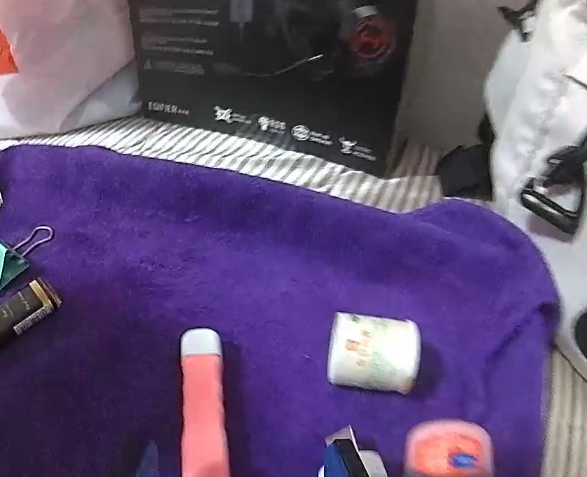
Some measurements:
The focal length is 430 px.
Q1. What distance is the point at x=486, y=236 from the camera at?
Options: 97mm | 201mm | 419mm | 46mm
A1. 201mm

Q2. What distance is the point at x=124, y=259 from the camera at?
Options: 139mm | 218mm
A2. 218mm

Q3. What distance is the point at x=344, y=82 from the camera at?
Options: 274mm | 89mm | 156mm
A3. 274mm

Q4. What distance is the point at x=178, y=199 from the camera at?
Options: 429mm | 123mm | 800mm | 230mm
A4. 230mm

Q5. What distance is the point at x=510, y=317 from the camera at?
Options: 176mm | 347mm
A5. 176mm

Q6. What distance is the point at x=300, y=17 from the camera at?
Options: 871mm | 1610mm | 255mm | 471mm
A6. 255mm

